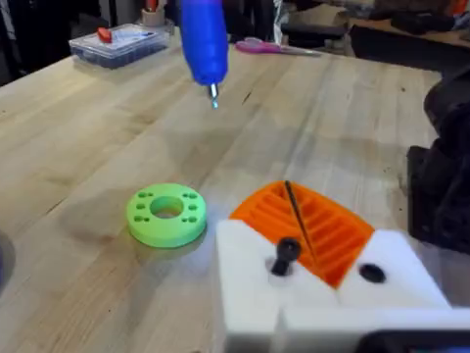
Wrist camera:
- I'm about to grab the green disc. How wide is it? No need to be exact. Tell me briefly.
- A grasp on the green disc requires a jaw opening of about 8 centimetres.
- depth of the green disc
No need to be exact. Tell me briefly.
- Measured from the camera, the green disc is 41 centimetres away.
